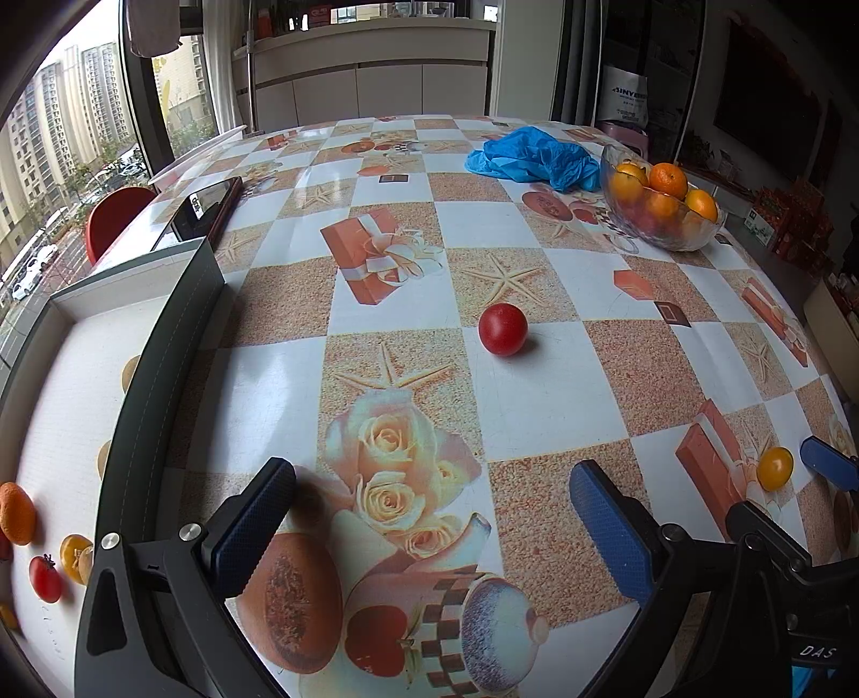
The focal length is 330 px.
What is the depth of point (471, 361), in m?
0.144
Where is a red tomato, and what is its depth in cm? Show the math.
Location: (502, 328)
Endpoints: (503, 303), (503, 355)
Apparent size = 355 - 303 = 52 px
Actual size: about 2.2 cm
Depth = focal length * actual size / apparent size = 330 * 2.2 / 52 = 14.0 cm
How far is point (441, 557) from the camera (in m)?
0.097
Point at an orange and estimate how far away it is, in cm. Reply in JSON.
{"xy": [666, 177], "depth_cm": 20.3}
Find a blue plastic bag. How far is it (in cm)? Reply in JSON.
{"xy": [526, 153], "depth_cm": 24.9}
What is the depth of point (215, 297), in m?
0.165
